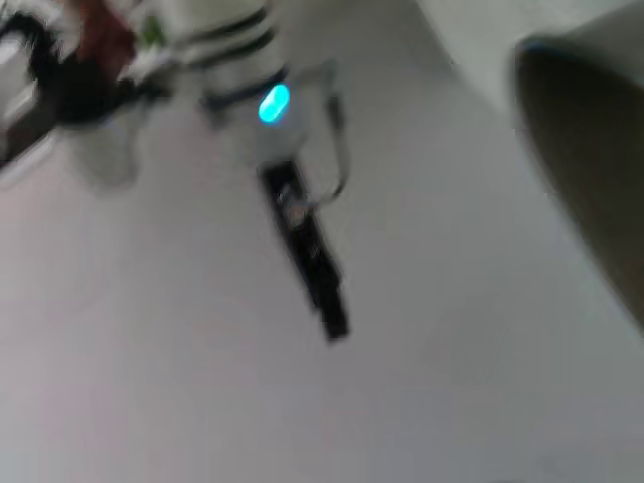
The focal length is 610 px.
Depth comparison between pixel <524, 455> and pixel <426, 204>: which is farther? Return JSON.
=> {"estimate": "pixel <426, 204>"}
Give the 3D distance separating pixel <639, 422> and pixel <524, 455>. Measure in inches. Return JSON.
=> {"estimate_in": 3.5}
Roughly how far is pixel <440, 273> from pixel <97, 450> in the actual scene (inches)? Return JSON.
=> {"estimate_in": 15.1}
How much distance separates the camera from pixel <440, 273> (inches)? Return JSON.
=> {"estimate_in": 22.7}
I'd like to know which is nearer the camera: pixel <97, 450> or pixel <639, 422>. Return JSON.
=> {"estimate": "pixel <639, 422>"}
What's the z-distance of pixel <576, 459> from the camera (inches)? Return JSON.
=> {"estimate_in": 18.5}
